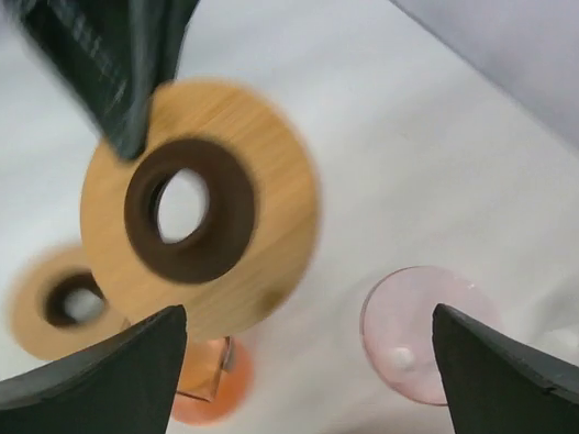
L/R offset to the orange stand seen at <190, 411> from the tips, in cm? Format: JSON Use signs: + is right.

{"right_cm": -10.9}

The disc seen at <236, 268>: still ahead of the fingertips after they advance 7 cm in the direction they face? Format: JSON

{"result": false}

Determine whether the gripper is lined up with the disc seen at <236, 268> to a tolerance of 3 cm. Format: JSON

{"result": false}

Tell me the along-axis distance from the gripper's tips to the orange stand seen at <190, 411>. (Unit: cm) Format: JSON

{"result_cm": 6.2}

